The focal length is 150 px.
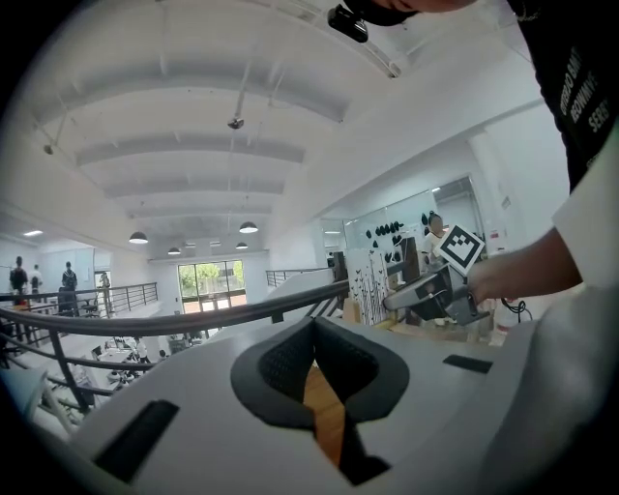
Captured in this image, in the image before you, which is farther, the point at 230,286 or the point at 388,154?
the point at 230,286

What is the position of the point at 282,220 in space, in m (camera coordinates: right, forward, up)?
(-0.914, 4.717, 0.822)

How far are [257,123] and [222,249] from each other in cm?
481.8

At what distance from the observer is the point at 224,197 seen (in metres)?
4.209

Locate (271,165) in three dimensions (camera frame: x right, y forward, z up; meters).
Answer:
(-1.028, 3.472, 2.096)

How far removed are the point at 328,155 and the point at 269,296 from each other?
2.757 metres

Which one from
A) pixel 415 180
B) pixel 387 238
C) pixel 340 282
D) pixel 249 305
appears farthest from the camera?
pixel 387 238

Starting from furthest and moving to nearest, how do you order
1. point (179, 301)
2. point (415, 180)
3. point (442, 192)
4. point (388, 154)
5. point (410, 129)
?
point (179, 301), point (442, 192), point (415, 180), point (388, 154), point (410, 129)

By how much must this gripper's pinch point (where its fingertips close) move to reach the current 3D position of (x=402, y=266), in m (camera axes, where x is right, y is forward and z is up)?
(0.981, 1.299, -0.168)

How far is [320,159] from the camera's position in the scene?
2.795 m

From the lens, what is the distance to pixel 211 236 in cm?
529.8

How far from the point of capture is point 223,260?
547.4 centimetres

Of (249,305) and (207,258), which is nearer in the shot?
(249,305)

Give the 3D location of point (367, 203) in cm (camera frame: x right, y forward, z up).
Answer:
(140.3, 342.6, 105.5)

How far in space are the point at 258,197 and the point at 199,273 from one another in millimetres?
3889

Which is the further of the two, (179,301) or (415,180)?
(179,301)

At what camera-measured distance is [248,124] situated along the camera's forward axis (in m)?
2.092

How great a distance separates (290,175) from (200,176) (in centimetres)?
250.6

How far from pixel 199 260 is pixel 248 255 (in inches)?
79.44

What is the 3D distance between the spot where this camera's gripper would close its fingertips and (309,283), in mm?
2400

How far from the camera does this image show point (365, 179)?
199.9cm

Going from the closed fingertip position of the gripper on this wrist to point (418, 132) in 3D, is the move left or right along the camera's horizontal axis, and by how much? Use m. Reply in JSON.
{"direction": "right", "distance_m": 1.231}

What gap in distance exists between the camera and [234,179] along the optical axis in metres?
3.682

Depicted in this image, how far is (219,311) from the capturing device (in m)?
0.556

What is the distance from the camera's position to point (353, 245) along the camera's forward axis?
451.1 cm

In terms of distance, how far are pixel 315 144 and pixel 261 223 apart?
13.871ft

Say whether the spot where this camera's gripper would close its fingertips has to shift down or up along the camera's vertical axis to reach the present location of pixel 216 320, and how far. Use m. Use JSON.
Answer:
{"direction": "down", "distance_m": 0.273}
